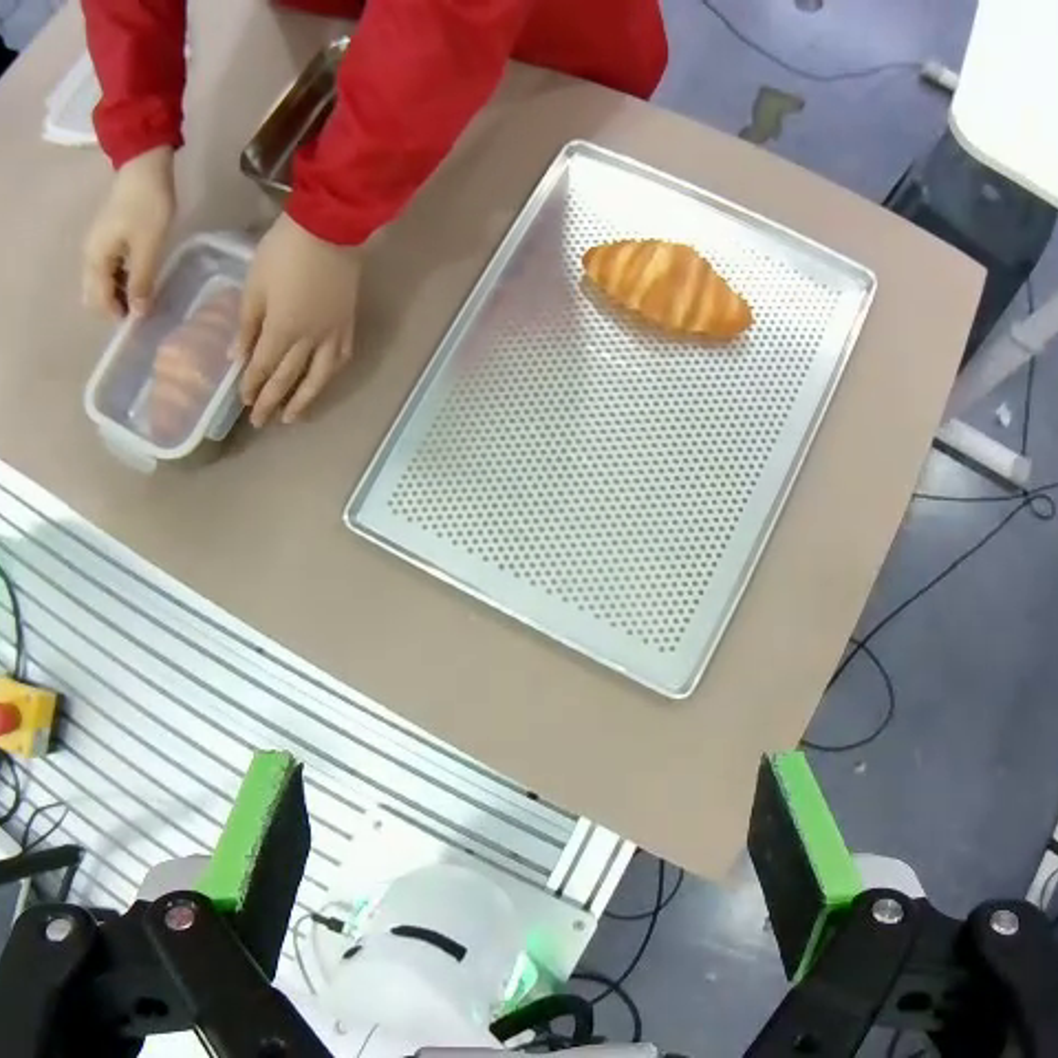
Along whichever side is longest, how long is the tray croissant?
13.4 centimeters
Can you estimate how far the container at (x=166, y=375) is from the tray croissant at (x=664, y=289)?
42.9 centimeters
